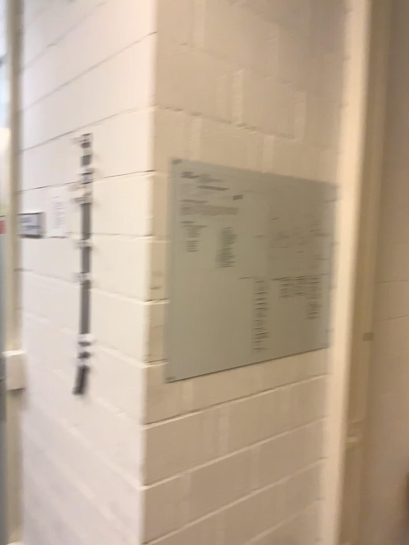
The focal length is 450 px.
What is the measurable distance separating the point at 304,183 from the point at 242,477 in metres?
0.84

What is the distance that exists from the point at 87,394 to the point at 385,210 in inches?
46.0

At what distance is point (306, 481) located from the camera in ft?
4.72

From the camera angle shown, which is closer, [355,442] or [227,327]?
[227,327]

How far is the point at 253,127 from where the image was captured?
3.84ft

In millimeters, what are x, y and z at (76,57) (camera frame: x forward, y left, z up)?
(1417, 397, 654)

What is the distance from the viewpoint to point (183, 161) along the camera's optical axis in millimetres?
1059

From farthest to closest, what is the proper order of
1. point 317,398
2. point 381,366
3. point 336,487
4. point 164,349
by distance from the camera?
point 381,366 > point 336,487 > point 317,398 > point 164,349

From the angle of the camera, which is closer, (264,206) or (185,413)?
(185,413)

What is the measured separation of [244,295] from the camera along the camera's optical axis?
1189mm

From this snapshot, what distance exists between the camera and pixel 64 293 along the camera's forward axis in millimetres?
1546

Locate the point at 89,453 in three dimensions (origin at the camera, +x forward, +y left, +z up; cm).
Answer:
(141, 36, -58)

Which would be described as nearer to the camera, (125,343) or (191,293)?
(191,293)

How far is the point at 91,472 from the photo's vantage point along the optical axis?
1.41 m

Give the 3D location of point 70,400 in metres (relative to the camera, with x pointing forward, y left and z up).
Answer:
(1.56, 0.46, -0.46)

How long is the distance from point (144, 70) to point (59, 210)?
0.64 metres

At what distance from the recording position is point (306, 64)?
127 cm

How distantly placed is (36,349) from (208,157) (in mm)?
1139

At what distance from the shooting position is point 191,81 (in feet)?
3.40

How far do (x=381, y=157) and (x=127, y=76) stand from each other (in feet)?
2.77

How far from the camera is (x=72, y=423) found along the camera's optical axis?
153 centimetres

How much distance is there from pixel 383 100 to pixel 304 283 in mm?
644

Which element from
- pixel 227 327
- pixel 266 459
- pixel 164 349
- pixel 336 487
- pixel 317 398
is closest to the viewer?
pixel 164 349
